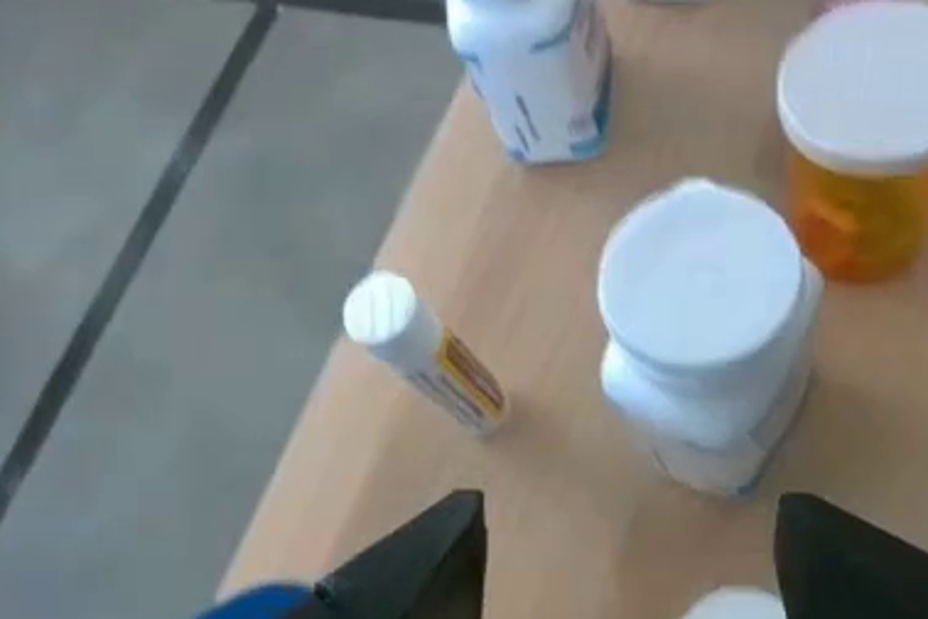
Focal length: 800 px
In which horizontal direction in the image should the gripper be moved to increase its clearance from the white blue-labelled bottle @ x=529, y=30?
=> right
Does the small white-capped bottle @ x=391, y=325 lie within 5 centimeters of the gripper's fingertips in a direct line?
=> nope
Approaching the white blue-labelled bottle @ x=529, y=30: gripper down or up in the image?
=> up
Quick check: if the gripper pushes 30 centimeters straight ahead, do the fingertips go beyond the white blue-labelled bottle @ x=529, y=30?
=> yep
